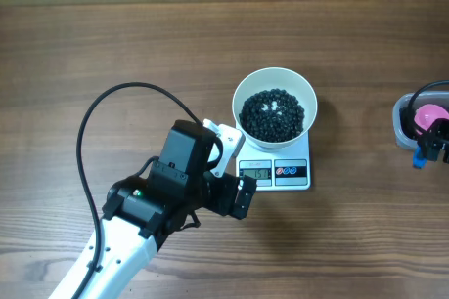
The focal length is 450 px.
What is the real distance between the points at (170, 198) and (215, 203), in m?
0.164
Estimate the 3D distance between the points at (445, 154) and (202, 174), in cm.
38.1
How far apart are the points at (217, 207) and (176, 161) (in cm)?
14.8
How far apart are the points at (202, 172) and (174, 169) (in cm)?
4.7
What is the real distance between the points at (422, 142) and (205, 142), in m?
0.396
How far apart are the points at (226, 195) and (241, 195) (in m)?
0.025
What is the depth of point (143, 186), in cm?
52.2
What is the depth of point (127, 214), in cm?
49.7
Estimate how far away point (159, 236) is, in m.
0.515
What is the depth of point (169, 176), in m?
0.555
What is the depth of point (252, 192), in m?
0.680
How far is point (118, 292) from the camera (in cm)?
48.8
